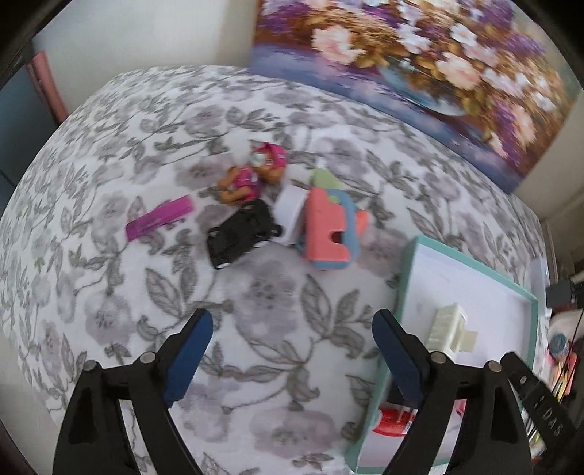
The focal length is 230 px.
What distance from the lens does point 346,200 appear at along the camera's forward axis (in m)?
0.189

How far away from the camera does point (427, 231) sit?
0.233 m

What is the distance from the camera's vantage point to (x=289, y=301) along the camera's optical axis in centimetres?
19.1

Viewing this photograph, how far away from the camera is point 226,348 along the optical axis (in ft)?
0.564

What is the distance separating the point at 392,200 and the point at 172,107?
370mm

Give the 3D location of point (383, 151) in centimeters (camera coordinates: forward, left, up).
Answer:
(27.3, -12.9, 14.0)

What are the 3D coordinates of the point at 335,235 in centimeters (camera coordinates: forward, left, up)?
(17.5, -3.5, 1.2)

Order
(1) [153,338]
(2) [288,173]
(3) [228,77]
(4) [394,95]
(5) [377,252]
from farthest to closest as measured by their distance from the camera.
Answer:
1. (3) [228,77]
2. (4) [394,95]
3. (2) [288,173]
4. (5) [377,252]
5. (1) [153,338]

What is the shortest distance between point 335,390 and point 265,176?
21.2 centimetres

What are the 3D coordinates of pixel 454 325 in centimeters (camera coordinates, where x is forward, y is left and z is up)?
(16.0, -15.3, -6.9)

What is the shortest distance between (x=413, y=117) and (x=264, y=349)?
41.2cm

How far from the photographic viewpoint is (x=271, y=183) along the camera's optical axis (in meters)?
0.220

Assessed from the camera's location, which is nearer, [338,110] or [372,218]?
[372,218]

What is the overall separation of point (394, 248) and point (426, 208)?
84 millimetres

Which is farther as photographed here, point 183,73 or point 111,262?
point 183,73

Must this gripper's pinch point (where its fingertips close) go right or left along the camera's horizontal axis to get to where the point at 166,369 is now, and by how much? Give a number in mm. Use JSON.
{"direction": "left", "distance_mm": 46}

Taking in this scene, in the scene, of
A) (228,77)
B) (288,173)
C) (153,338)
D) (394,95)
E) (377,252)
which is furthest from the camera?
(228,77)

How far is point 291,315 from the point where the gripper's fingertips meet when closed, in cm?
6.0

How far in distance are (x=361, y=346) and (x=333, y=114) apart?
31.5 centimetres

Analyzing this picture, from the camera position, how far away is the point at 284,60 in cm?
29.4

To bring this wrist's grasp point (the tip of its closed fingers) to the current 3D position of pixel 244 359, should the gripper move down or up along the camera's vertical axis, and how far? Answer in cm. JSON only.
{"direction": "down", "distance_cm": 5.6}

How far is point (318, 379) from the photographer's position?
0.169 metres

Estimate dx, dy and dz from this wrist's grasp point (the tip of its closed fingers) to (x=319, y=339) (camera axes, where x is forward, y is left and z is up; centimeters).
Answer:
(5.1, -2.5, -4.2)

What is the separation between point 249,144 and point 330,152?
0.101m

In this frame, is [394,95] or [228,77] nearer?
[394,95]

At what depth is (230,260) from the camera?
7.03 inches

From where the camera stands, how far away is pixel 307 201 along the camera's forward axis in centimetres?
18.8
